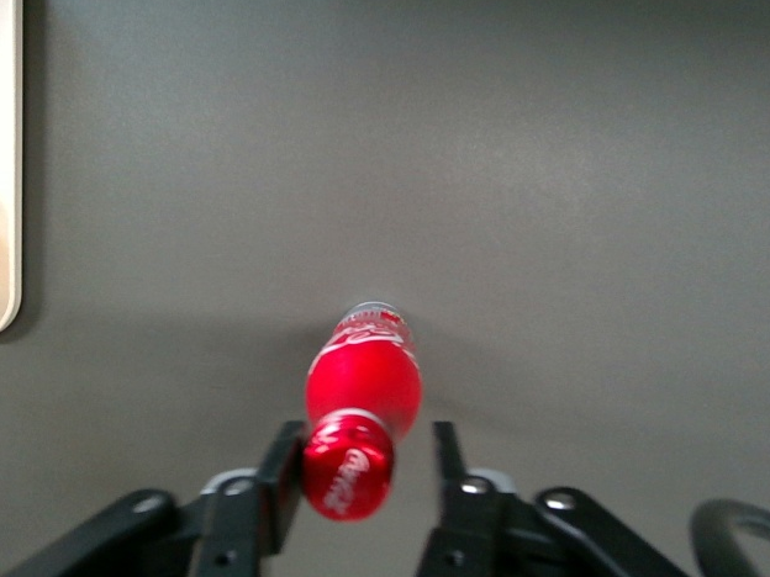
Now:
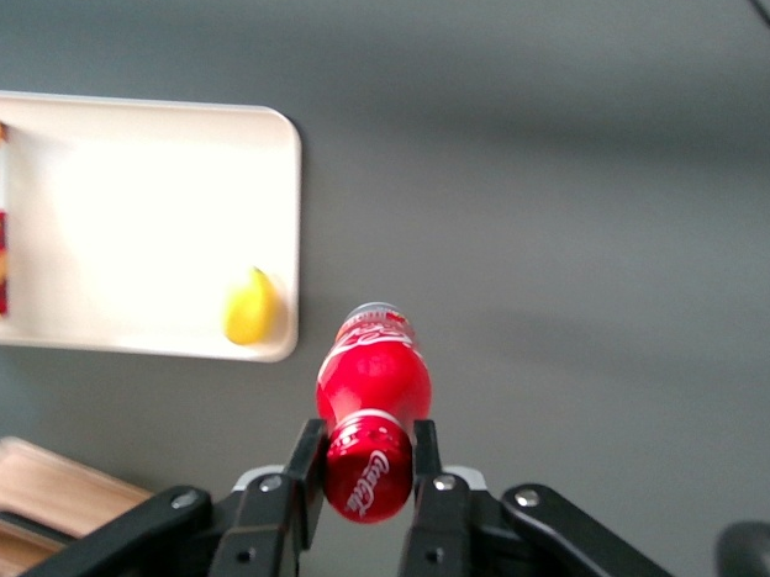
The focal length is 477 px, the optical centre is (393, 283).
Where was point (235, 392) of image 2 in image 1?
out of view
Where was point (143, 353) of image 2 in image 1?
out of view
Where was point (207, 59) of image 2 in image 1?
out of view
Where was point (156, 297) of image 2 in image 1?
out of view
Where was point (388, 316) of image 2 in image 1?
moved
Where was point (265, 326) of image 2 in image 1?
out of view
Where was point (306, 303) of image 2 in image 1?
[38, 240]
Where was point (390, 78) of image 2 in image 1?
out of view
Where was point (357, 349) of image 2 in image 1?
moved
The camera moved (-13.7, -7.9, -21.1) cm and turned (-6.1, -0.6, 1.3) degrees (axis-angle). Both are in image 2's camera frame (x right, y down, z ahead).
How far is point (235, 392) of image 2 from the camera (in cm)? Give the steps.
In image 1: out of view, so can't triangulate
Depth ≈ 53.8 cm
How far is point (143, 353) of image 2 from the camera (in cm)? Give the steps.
In image 1: out of view, so can't triangulate
Depth ≈ 52.9 cm
